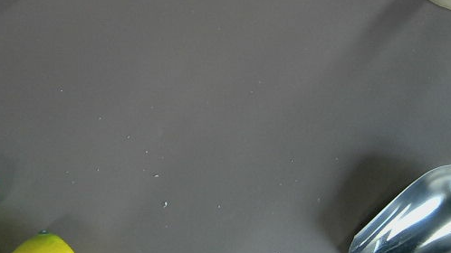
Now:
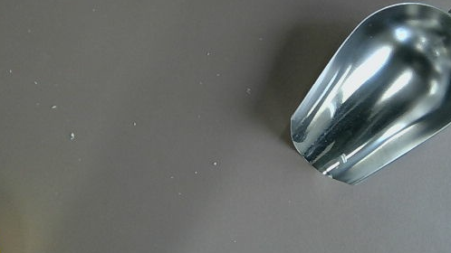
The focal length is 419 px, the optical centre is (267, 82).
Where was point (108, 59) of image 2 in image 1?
[210, 146]
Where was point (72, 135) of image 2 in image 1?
[166, 203]
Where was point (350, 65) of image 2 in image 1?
[411, 203]
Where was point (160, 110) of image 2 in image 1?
[242, 200]
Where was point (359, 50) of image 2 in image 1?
[419, 193]
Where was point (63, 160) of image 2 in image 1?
[152, 223]
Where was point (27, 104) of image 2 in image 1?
[135, 168]
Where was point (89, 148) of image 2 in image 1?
[176, 218]
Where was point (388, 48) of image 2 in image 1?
[443, 196]
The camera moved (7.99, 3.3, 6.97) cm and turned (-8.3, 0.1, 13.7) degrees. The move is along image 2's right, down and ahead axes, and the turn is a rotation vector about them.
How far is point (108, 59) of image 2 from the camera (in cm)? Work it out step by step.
Match in image 1: (210, 146)
Lens distortion: small
Without the rotation = (210, 146) rotated by (8.3, -0.1, -13.7) degrees = (219, 97)
Shift in x = 219 - 108 = 111 px
Pixels from centre = 219 - 267 = -48 px
Depth = (focal length * move right - pixels from centre * move ahead) / shift = (419 * 7.99 - (-48) * 6.97) / 111 = (3347.81 - (-334.56)) / 111 = 3682.37 / 111 = 33.2 cm
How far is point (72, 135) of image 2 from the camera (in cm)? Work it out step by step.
Match in image 1: (166, 203)
Lens distortion: small
Without the rotation = (166, 203) rotated by (8.3, -0.1, -13.7) degrees = (192, 160)
Shift in x = 192 - 72 = 120 px
Pixels from centre = 192 - 267 = -75 px
Depth = (focal length * move right - pixels from centre * move ahead) / shift = (419 * 7.99 - (-75) * 6.97) / 120 = (3347.81 - (-522.75)) / 120 = 3870.56 / 120 = 32.3 cm
